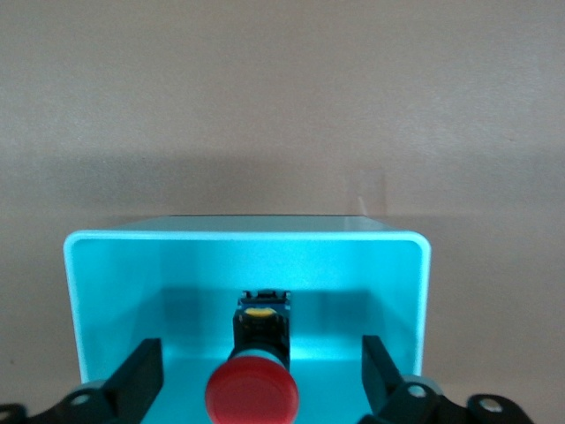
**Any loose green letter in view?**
no

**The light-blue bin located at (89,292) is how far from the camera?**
0.149 metres

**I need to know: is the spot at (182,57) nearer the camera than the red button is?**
no

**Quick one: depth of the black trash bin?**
no black trash bin in view

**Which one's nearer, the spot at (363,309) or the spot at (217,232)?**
the spot at (217,232)

